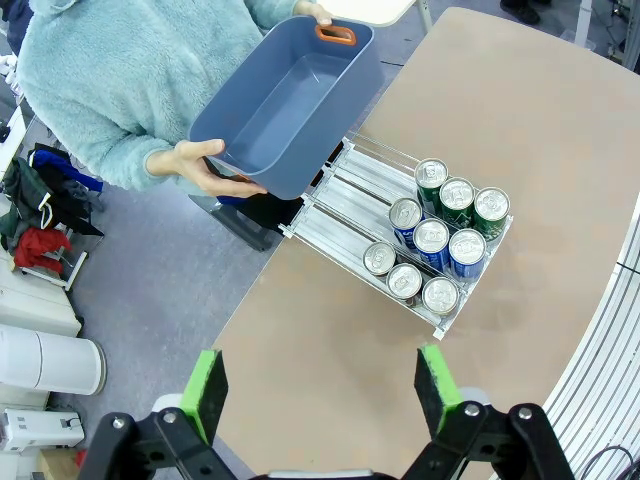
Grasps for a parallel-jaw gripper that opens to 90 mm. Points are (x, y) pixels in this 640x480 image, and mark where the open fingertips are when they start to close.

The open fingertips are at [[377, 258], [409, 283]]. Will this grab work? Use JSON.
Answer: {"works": false, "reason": "too_narrow"}

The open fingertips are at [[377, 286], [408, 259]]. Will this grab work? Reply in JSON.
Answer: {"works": true}

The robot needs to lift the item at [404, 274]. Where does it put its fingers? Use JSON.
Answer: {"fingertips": [[380, 289], [408, 258]]}

